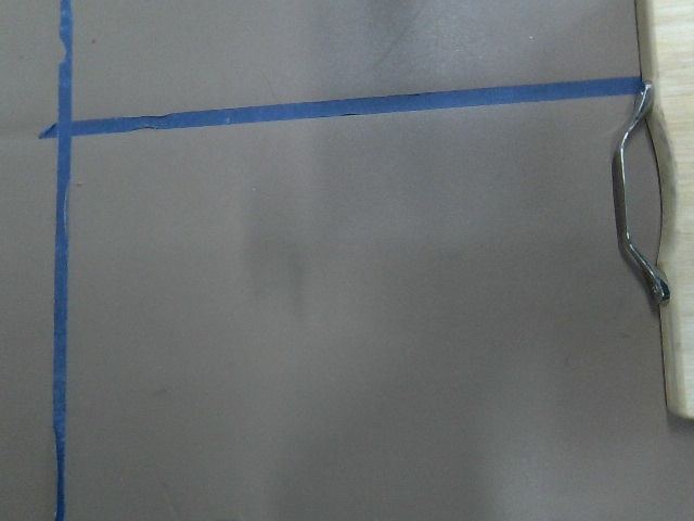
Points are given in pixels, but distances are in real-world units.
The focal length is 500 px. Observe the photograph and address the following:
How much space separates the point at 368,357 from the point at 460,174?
0.12 meters

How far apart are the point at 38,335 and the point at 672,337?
37.9 centimetres

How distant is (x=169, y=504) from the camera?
12.16 inches

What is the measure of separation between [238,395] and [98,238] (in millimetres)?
138

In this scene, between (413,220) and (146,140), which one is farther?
(146,140)

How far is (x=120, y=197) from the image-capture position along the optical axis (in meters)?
0.33

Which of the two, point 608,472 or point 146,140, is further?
point 146,140

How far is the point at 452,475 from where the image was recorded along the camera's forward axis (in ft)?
0.93

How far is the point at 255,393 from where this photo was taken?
0.30 meters

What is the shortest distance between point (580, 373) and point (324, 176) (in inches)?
7.28

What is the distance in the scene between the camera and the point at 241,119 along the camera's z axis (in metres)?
0.32

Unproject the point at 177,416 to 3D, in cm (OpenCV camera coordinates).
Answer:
(-10.6, 9.8, 31.2)

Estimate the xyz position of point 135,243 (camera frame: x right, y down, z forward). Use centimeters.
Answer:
(-13.7, -1.0, 32.2)

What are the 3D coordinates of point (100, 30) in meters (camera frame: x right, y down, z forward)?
(-0.166, -0.152, 0.334)

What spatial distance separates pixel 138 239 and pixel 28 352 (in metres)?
0.11

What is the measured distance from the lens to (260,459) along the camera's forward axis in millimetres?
302

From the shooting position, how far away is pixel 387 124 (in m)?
0.30

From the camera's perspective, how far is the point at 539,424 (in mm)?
279

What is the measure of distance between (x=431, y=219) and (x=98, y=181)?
0.712 feet

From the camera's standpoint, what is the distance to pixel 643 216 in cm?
27.5

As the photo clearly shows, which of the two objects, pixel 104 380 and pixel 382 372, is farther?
pixel 104 380
